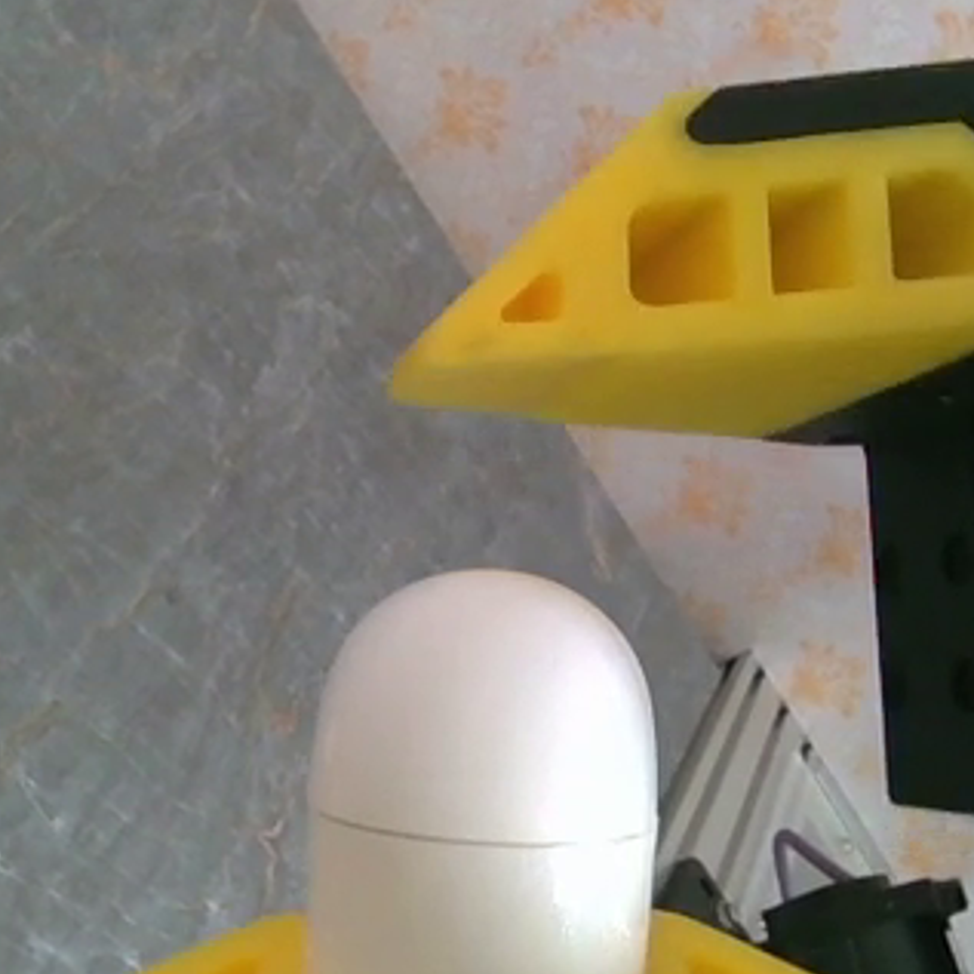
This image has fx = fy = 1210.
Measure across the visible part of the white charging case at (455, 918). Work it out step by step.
True span ≈ 2.0 cm
Edges: (308, 915), (649, 924)
Span in pixels = sqrt((649 - 308)^2 + (924 - 915)^2) = 341 px
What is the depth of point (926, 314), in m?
0.12
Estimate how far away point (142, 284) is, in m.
0.49
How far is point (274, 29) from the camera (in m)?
0.67
